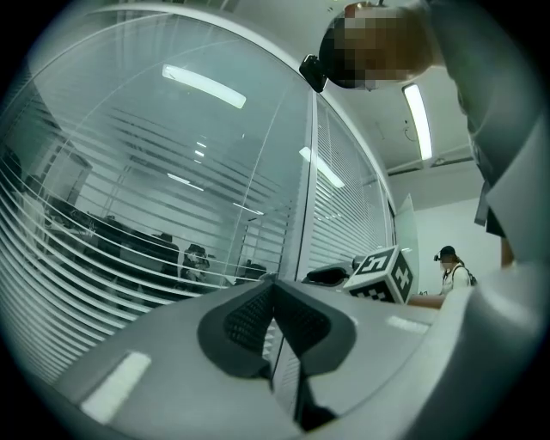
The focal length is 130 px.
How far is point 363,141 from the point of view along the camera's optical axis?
1116mm

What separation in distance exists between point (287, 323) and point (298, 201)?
0.31 meters

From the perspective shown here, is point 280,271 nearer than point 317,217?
Yes

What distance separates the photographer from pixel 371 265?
0.474 feet

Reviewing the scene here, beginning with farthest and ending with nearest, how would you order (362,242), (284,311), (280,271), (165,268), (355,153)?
(355,153) > (362,242) > (280,271) > (165,268) > (284,311)

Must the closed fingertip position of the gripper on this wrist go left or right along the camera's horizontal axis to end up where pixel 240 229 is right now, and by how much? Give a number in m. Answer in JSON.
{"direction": "left", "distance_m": 0.078}

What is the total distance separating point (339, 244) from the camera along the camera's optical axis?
45.4 cm

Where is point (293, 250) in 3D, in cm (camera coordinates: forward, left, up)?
(31.5, -4.5, -7.9)

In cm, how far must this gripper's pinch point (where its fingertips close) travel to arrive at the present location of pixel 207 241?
16.6

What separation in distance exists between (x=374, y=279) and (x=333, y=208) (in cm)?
37.8

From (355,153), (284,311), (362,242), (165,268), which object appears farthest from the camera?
(355,153)

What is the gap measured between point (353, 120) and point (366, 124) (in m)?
0.97

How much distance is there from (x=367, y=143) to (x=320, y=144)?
1.34m

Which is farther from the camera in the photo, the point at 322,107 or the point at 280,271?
the point at 322,107

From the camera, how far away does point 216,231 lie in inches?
8.88

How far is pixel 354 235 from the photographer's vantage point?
0.55 metres

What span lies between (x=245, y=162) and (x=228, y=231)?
16.3 centimetres

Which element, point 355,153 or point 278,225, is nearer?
point 278,225

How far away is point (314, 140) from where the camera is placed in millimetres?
443

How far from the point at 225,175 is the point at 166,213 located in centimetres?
13.4

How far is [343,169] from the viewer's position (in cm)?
61.3

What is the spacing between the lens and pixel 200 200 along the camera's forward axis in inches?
8.54

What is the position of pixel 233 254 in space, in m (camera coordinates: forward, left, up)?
(0.237, 0.080, -0.069)

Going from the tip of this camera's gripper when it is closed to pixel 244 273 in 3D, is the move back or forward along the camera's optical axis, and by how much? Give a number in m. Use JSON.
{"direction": "forward", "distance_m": 0.132}

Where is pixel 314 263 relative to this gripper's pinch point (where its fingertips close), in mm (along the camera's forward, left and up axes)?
(238, -102, -73)

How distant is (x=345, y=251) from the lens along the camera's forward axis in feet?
1.55

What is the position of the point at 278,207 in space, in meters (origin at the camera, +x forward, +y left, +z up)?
(0.319, -0.009, 0.028)
